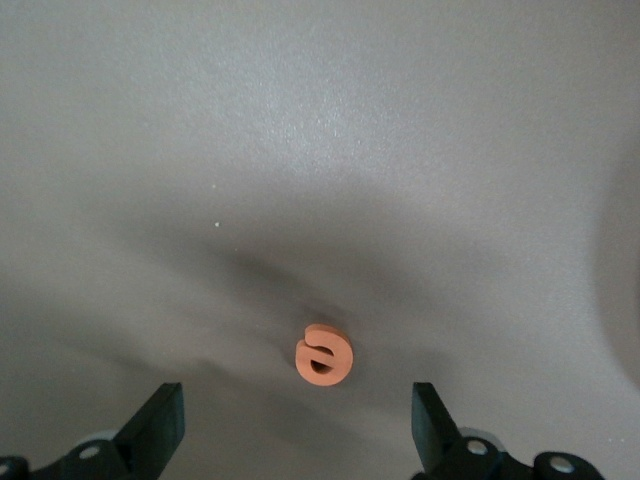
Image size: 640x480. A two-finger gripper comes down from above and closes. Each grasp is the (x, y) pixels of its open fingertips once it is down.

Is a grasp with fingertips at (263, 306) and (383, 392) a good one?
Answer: Yes

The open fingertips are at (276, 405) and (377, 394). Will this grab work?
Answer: No

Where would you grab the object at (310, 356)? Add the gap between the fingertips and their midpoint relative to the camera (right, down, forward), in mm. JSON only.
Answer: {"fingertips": [[272, 355], [376, 349]], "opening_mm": 47, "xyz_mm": [1, 49, 174]}

